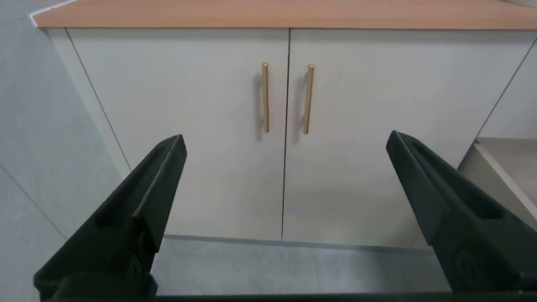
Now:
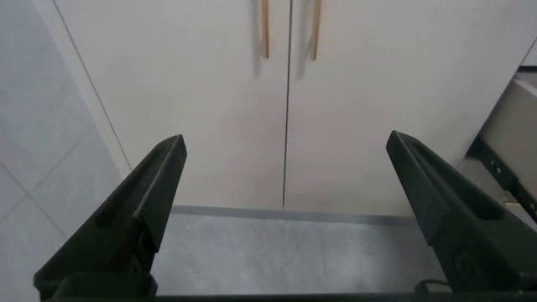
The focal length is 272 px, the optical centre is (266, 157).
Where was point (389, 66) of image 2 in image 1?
[370, 136]
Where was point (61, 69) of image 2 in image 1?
[92, 133]
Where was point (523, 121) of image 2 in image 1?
[481, 184]
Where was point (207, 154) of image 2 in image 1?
[215, 197]
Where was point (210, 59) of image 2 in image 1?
[219, 129]
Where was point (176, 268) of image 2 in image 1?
[187, 291]
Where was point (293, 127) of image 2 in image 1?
[289, 179]
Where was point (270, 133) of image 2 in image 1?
[270, 183]
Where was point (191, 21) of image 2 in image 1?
[204, 101]
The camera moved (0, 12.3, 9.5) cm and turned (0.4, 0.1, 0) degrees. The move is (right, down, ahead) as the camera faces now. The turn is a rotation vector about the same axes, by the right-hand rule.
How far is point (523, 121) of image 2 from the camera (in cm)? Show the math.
Same point in image 1: (481, 184)
Lens distortion: too large to triangulate
Depth by eye ≈ 45.5 cm
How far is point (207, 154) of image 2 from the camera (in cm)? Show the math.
Same point in image 1: (215, 197)
Lens distortion: small
Without the rotation = (215, 197) rotated by (-0.4, -0.1, 0) degrees = (214, 199)
Disparity in y = 199 - 154 = 45 px
Pixels from centre = 199 - 157 = 42 px
Depth = (focal length × move down - pixels from centre × move ahead) / disparity = (272 × 12.3 - 42 × 9.5) / 45 = (3345.6 - 399) / 45 = 2946.6 / 45 = 65.5 cm
